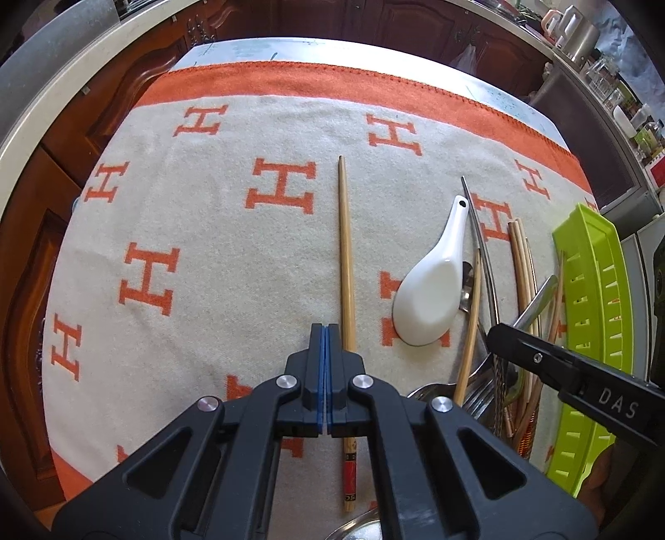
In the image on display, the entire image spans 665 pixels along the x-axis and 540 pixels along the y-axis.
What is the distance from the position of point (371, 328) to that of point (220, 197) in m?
0.13

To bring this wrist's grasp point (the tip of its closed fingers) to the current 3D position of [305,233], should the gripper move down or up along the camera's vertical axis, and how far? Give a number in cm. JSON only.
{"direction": "up", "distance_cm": 5.2}

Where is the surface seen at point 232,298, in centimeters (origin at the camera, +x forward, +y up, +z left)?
(14.2, -2.2, 5.5)

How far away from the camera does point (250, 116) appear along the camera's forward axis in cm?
19.3

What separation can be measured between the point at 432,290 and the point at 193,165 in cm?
19.2

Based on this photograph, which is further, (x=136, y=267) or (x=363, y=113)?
(x=363, y=113)

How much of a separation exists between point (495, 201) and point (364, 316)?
15.8 centimetres

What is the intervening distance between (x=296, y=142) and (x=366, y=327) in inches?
5.71

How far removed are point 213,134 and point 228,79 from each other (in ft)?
0.32

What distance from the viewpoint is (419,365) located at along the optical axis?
13.7 cm

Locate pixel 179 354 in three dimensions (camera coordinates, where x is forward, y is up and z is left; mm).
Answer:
(127, -56, 87)

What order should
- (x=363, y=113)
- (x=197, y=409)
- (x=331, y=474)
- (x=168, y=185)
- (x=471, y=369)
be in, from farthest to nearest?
1. (x=363, y=113)
2. (x=168, y=185)
3. (x=471, y=369)
4. (x=331, y=474)
5. (x=197, y=409)

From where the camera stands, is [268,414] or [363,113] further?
[363,113]

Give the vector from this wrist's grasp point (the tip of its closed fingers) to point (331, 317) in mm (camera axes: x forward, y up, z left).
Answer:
(13, 3, -4)

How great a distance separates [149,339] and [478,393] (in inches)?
8.49

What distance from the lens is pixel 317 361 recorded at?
0.328 feet

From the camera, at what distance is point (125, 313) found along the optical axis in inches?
5.13

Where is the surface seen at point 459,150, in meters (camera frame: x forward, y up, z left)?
(0.201, 0.104, -0.126)

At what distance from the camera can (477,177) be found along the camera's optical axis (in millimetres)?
192

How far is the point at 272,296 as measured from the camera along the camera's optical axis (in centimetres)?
14.4

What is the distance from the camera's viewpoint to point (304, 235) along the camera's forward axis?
15.9 cm

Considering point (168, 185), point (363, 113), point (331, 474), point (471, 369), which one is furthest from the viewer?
point (363, 113)

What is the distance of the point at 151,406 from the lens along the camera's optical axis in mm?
113

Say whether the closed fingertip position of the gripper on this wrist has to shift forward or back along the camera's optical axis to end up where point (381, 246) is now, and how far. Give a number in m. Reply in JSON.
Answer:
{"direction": "forward", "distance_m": 0.030}

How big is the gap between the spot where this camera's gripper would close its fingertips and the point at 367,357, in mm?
32

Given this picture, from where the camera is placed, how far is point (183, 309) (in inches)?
5.38

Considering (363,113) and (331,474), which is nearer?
(331,474)
